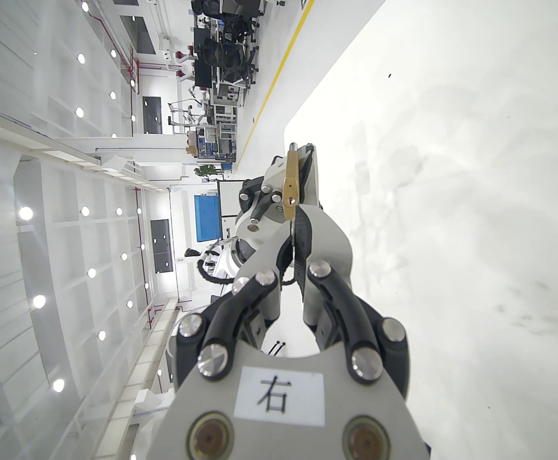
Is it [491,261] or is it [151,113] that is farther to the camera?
[151,113]

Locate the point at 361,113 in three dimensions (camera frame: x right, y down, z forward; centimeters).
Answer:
(11.4, -16.4, 31.1)

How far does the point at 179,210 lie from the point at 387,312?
6.267m

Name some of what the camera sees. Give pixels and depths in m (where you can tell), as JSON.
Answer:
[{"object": "key", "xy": [291, 210]}, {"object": "lock", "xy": [289, 182], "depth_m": 0.147}]

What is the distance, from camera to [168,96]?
18.382ft

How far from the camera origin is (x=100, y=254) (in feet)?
13.251

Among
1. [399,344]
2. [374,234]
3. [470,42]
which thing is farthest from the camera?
[374,234]

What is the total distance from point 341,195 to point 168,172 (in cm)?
624.0

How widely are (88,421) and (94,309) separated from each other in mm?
1855

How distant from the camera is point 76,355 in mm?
3075

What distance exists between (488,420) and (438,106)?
1.071 feet

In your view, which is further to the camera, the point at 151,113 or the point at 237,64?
the point at 151,113

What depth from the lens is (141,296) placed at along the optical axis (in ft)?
17.556

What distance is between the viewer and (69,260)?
3.234 metres

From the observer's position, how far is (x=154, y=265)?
564.2 centimetres

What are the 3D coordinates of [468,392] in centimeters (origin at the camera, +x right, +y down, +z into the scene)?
(19.6, 18.5, 20.7)

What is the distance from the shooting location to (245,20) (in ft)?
10.419

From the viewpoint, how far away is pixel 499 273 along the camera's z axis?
0.574ft
